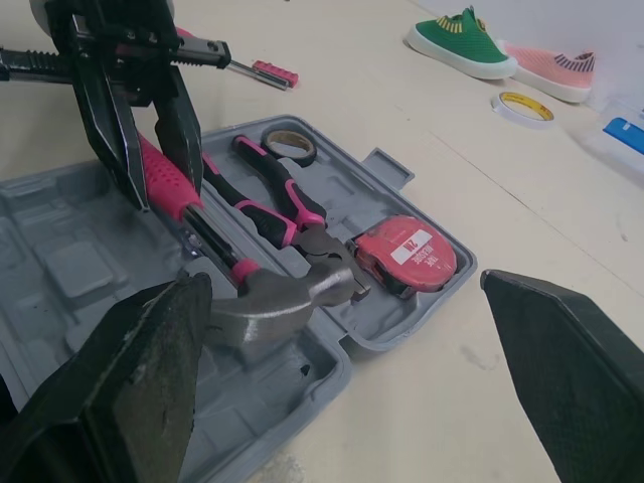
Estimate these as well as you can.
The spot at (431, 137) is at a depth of 42.0 cm.
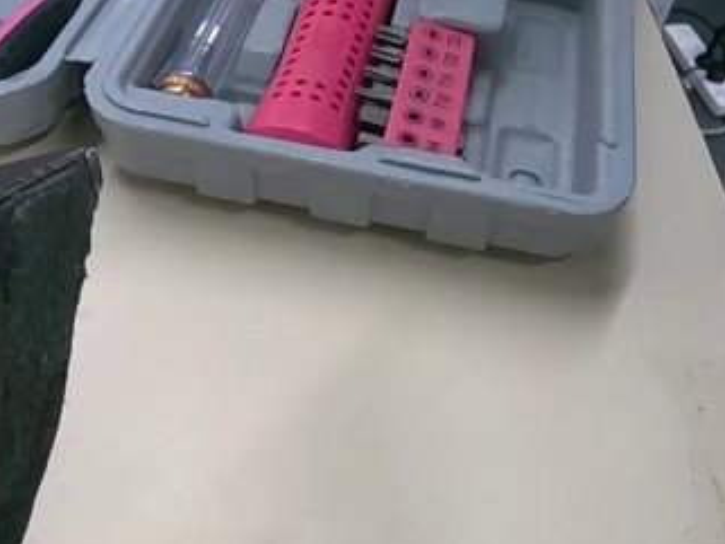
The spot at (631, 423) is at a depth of 18.0 cm.
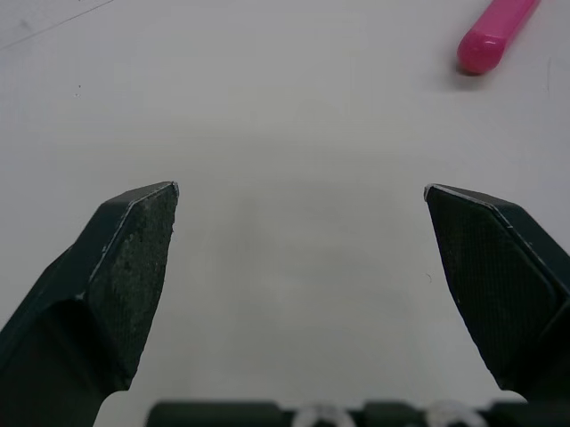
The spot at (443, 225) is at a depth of 8.9 cm.
